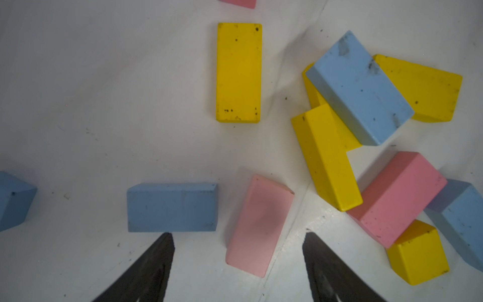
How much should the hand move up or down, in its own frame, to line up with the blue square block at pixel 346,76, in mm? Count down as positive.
-78
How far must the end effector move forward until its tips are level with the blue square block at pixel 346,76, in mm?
41
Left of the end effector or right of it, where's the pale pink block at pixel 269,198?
right
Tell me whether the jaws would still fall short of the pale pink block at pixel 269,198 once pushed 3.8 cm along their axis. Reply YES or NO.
NO
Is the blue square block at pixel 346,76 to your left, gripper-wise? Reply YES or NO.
NO
